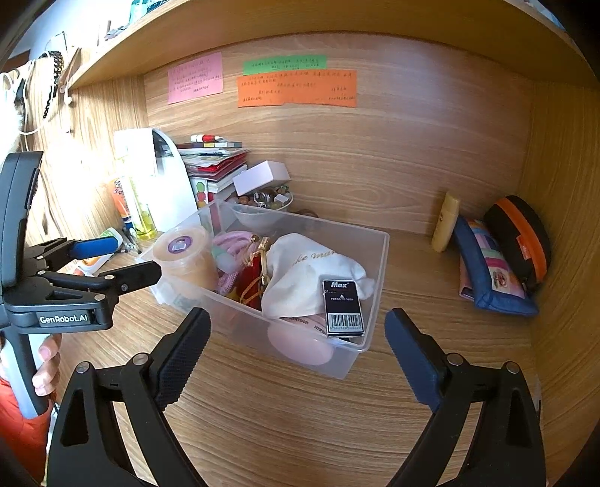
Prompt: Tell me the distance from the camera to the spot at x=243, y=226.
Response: The spot at x=243, y=226 sits about 13.5 inches away.

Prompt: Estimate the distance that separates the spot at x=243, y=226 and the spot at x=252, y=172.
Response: Roughly 3.4 inches.

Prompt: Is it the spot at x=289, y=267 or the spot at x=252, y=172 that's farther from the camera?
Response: The spot at x=252, y=172 is deeper.

